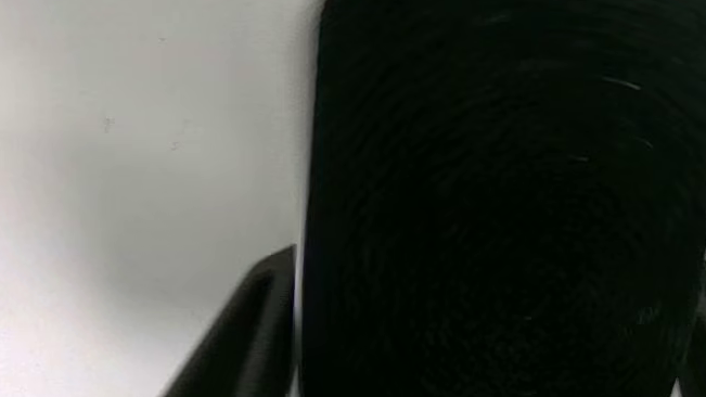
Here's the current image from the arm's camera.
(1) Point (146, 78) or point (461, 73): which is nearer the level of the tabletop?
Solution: It's point (146, 78).
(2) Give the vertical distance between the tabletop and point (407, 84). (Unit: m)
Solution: It's 0.031 metres up.
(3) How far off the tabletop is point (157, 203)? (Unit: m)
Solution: Its height is 0.000 metres.
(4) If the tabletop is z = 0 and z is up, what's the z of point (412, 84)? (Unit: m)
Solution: It's 0.031 metres up.
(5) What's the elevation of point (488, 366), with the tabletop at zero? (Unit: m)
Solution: It's 0.033 metres up.
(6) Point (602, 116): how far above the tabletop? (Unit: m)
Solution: It's 0.031 metres up.
